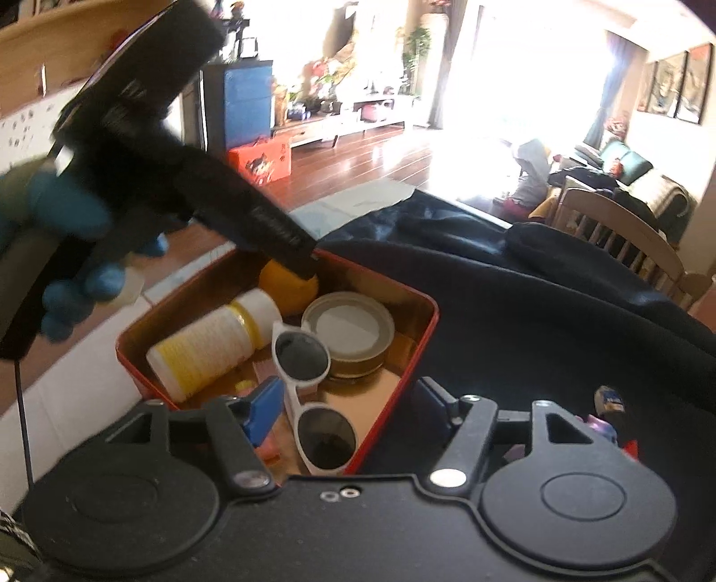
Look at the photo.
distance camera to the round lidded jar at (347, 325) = 0.3m
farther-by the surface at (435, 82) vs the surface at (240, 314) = 3.4m
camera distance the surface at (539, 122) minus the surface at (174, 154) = 3.3m
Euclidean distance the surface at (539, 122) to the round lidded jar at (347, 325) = 4.7m
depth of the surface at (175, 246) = 1.6m
